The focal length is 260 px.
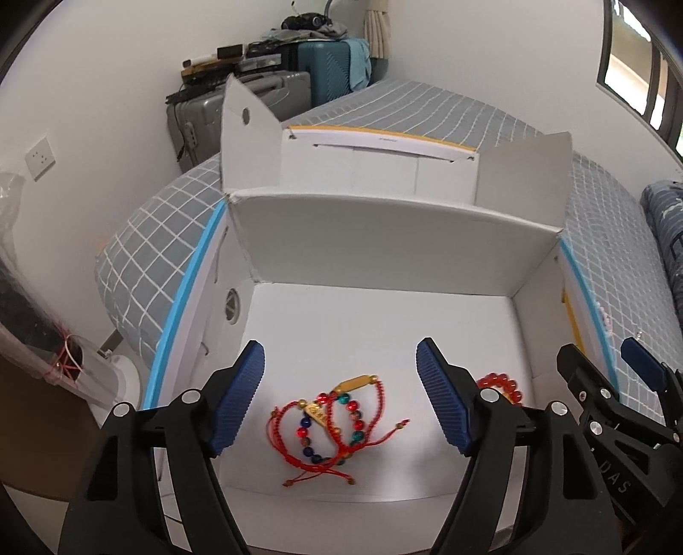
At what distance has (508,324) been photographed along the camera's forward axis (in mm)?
270

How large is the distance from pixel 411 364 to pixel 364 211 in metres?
0.15

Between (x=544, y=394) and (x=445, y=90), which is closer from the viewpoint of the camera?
(x=544, y=394)

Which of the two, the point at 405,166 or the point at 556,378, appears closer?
the point at 556,378

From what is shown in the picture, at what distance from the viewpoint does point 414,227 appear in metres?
0.22

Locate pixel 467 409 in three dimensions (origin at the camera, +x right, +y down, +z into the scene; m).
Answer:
(0.039, 0.040, 0.067)

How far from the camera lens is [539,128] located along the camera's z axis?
75.1cm

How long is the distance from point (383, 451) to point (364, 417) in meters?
0.04

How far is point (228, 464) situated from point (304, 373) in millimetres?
116

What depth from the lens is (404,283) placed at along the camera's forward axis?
0.28m

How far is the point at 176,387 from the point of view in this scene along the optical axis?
0.416ft

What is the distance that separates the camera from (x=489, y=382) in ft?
0.72

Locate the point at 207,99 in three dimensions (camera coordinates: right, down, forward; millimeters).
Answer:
(-336, -458, 485)

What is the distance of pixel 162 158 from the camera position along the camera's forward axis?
649mm

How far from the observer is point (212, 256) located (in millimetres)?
177

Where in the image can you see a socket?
(41, 158)

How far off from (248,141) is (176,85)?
695 mm
